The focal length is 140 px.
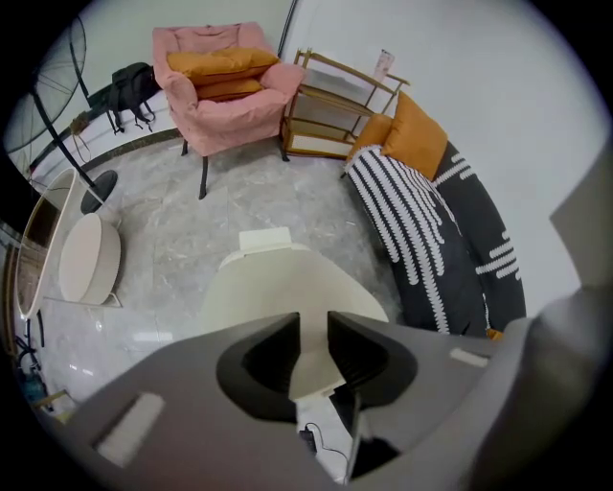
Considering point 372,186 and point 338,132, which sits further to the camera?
point 338,132

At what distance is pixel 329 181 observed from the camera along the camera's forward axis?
99.0 cm

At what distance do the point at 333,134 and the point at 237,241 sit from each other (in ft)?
3.947

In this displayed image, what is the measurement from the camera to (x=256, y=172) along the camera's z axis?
833 mm

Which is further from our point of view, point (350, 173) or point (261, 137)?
point (350, 173)

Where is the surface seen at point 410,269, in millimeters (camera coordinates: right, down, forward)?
(441, 113, 548)

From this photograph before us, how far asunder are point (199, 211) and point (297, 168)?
2.253ft

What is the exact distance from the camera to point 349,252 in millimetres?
804

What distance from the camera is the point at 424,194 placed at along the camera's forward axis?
0.610 meters

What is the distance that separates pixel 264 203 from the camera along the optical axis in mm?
763

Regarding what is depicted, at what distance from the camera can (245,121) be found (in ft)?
1.555

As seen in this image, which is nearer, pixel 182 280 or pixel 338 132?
pixel 182 280

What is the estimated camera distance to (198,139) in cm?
44.3

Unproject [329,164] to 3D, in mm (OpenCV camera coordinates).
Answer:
(158, -649, 1075)

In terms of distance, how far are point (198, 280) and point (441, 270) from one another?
3.345 ft

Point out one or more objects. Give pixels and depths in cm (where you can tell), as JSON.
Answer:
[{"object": "orange cushion", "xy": [417, 135], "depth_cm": 54.1}, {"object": "wooden shelf", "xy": [336, 102]}, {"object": "pink armchair", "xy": [230, 122], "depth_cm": 42.9}]

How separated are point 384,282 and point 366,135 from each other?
85.5 centimetres

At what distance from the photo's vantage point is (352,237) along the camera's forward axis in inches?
33.63
